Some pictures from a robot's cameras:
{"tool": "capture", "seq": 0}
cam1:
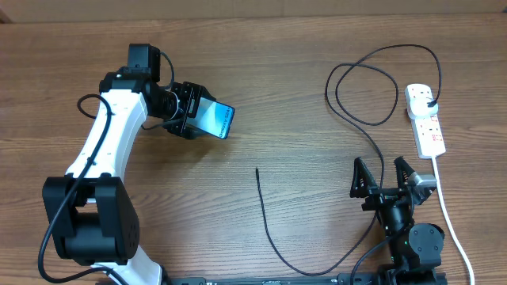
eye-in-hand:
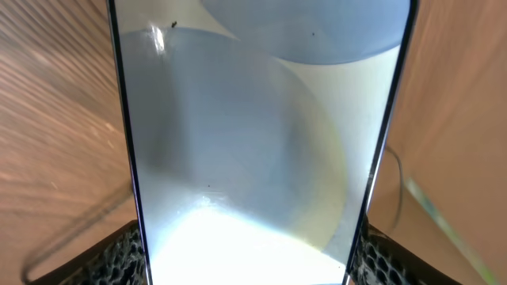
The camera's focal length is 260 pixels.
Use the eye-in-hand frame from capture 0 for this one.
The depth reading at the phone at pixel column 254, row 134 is 7.7 centimetres.
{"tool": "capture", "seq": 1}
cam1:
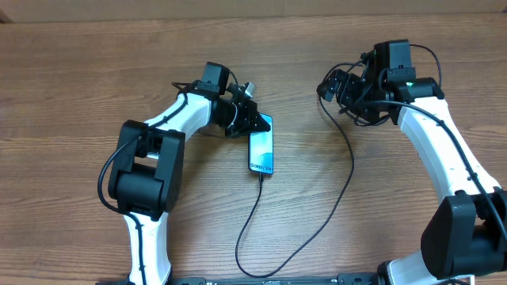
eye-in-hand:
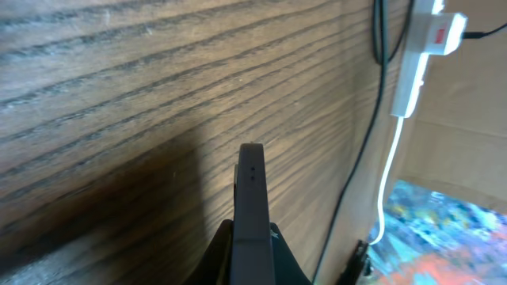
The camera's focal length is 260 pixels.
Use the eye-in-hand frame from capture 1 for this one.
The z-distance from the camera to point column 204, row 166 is 11.4 centimetres.
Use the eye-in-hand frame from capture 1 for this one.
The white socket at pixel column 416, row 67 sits 37.0 centimetres from the camera.
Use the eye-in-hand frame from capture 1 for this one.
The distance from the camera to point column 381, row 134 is 40.7 centimetres.
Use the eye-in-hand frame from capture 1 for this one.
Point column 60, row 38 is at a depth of 6.2 centimetres.
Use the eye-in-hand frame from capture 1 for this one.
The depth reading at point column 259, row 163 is 8.3 centimetres.
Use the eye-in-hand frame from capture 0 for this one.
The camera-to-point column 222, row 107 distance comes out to 7.4 centimetres.
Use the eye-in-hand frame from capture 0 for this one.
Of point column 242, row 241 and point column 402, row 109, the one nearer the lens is point column 242, row 241.
